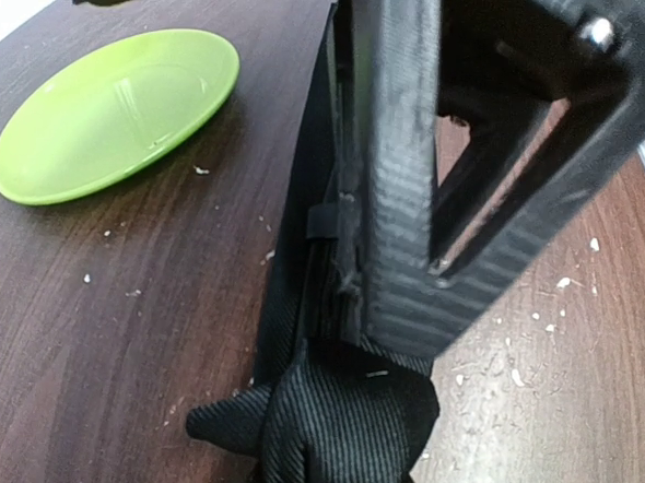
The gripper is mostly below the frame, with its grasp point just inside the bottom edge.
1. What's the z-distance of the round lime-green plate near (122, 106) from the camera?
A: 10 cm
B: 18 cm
B: 18 cm
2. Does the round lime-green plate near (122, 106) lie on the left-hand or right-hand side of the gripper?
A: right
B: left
B: left
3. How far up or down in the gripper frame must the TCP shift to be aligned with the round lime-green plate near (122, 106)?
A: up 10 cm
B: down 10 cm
A: up 10 cm
